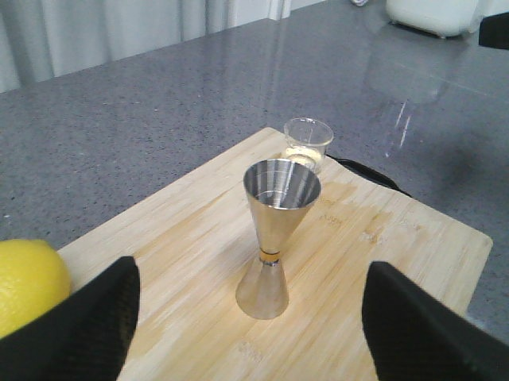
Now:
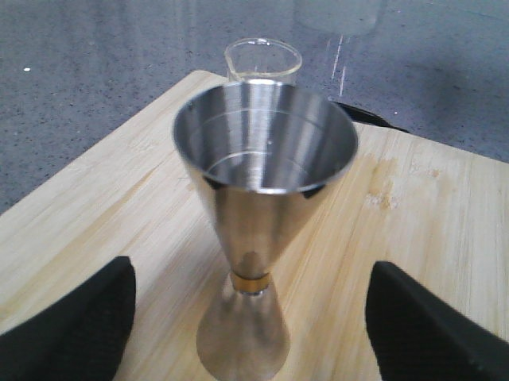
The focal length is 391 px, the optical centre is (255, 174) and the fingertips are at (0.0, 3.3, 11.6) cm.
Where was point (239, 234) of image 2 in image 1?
[265, 228]
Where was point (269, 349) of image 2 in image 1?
[274, 298]
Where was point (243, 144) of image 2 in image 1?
[274, 186]
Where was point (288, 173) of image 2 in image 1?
[292, 202]
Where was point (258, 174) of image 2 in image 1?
[278, 201]
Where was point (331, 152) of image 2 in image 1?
[310, 194]
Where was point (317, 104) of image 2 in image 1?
[307, 172]
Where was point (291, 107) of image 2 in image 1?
[297, 172]
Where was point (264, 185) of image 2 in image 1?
[280, 206]
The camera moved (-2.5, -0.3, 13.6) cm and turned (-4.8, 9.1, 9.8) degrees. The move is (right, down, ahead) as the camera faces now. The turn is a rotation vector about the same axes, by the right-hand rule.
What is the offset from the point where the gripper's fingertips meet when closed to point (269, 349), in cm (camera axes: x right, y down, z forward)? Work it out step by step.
Match in image 1: (274, 298)
Lens distortion: small
Corrected for the turn = (274, 298) rotated by (4.8, -9.1, -9.8) degrees = (230, 263)
Disparity in y = 263 - 349 = -86 px
Pixels from centre = 263 - 174 = 89 px
Depth = (focal length * move down - pixels from centre * move ahead) / disparity = (391 * (-0.3) - 89 * 13.6) / (-86) = (-117.3 - 1210.4) / (-86) = -1327.7 / (-86) = 15.4 cm
Right of the camera = (x - centre x) * depth / focal length = (269 - 255) * 15.4 / 391 = 0.6 cm
Down from the camera = (y - centre y) * depth / focal length = (349 - 174) * 15.4 / 391 = 6.9 cm
Offset = (right, down, depth) - fingertips = (0.6, 6.9, 15.4) - (0.0, 3.3, 11.6) = (0.6, 3.6, 3.8) cm
If I closed now, would that point be between the fingertips? no
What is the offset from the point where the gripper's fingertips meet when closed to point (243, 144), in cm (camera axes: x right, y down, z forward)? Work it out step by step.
Match in image 1: (274, 186)
Lens distortion: small
Corrected for the turn = (274, 186) rotated by (4.8, -9.1, -9.8) degrees = (211, 155)
Disparity in x = 211 - 243 = -32 px
Pixels from centre = 211 - 255 = -44 px
Depth = (focal length * move right - pixels from centre * move ahead) / disparity = (391 * (-2.5) - (-44) * 13.6) / (-32) = (-977.5 - (-598.4)) / (-32) = -379.1 / (-32) = 11.8 cm
Right of the camera = (x - centre x) * depth / focal length = (243 - 255) * 11.8 / 391 = -0.4 cm
Down from the camera = (y - centre y) * depth / focal length = (144 - 174) * 11.8 / 391 = -0.9 cm
Offset = (right, down, depth) - fingertips = (-0.4, -0.9, 11.8) - (0.0, 3.3, 11.6) = (-0.4, -4.2, 0.2) cm
If I closed now, would that point be between the fingertips? no
